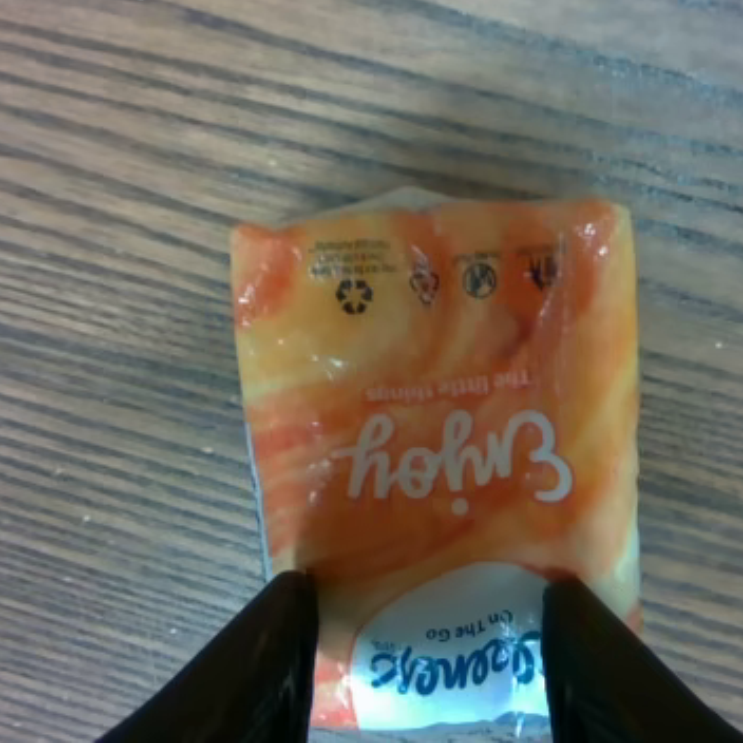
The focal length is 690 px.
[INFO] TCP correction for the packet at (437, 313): Right 0.0 centimeters; up 4.0 centimeters
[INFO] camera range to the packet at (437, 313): 8.9 centimeters
